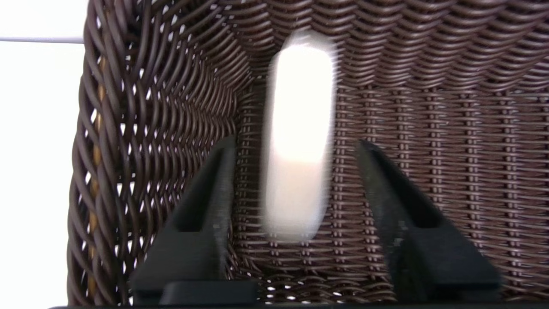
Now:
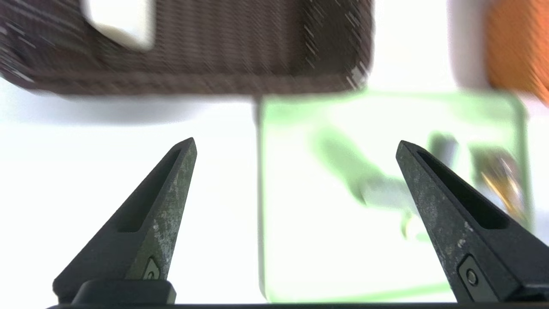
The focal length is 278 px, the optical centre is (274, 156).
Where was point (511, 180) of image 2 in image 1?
out of view
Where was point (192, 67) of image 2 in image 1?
[382, 275]
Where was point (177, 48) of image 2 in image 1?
[359, 242]
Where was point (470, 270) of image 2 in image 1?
on the gripper
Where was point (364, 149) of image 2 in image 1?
out of view
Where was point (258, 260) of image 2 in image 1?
out of view
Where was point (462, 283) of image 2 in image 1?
on the gripper
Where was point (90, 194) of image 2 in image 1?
out of view
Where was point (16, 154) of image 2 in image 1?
out of view
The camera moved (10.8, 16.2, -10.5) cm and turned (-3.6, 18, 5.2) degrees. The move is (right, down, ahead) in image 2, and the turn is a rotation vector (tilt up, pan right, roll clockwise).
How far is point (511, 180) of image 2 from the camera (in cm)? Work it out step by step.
In image 1: out of view, so can't triangulate
Depth ≈ 35.9 cm
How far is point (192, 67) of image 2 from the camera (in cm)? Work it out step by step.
In image 1: (382, 275)
Lens distortion: small
With the camera's turn undone = (382, 275) rotated by (3.6, -18, -5.2) degrees = (297, 242)
Parallax in y = 242 - 67 = 175 px
Pixels from centre = 242 - 156 = 86 px
Depth = (focal length · move down - pixels from centre · move ahead) / parallax = (278 · 16.2 - 86 · (-10.5)) / 175 = (4503.6 - (-903)) / 175 = 5406.6 / 175 = 30.9 cm
